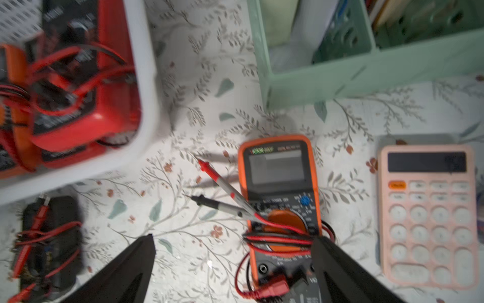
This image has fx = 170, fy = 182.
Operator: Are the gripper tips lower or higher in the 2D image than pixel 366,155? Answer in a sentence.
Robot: The gripper tips are lower in the 2D image.
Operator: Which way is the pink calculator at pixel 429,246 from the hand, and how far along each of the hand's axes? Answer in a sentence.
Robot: Go 21.5 centimetres to the right, 8.7 centimetres down and 6.3 centimetres forward.
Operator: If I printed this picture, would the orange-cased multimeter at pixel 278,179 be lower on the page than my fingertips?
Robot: No.
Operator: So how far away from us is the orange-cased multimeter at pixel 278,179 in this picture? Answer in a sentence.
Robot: It's about 19.0 centimetres away.
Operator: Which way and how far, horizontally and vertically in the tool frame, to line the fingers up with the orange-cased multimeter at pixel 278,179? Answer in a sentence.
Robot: In the tool frame, pointing the fingers straight at the orange-cased multimeter at pixel 278,179 calls for a shift of 4.7 centimetres to the right and 2.5 centimetres down.
